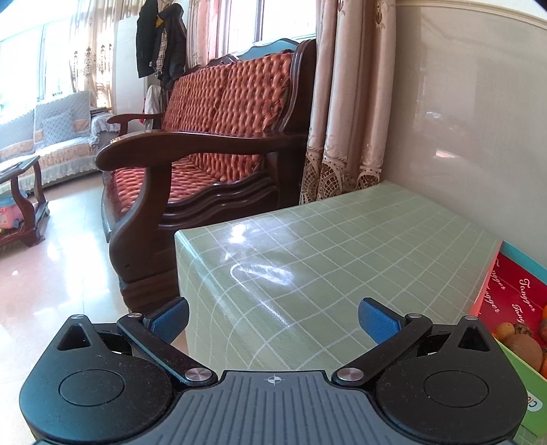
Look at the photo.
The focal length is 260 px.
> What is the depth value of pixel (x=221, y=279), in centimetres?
Around 26.8 cm.
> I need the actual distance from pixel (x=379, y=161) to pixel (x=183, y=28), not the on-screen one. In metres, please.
Just about 1.959 m.
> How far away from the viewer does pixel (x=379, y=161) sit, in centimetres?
Somewhere near 63.6 cm.
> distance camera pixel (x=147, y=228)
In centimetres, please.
58.9 cm or so.
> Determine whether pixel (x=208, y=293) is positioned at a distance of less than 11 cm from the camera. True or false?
false
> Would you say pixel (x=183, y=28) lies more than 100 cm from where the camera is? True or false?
true
